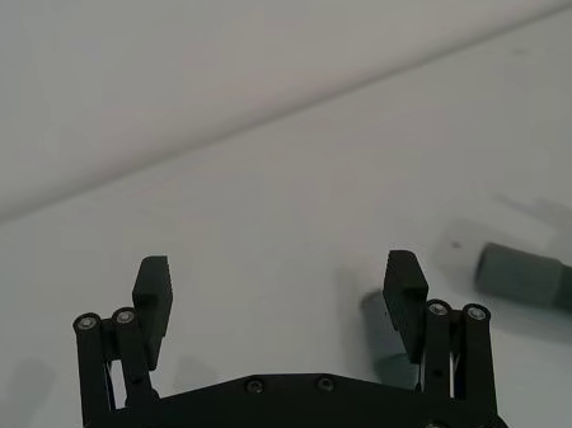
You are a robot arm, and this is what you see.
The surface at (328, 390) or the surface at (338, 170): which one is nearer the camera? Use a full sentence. Of the two, the surface at (328, 390) and the surface at (338, 170), the one nearest the camera is the surface at (328, 390).
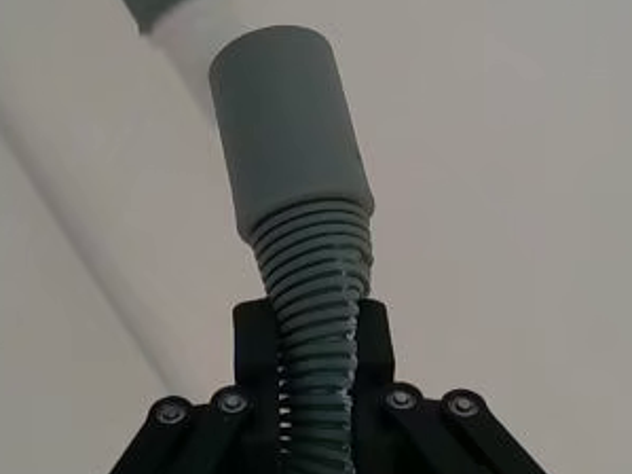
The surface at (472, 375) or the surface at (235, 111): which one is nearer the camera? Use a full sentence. Of the two, the surface at (472, 375) and the surface at (235, 111), the one nearest the camera is the surface at (235, 111).
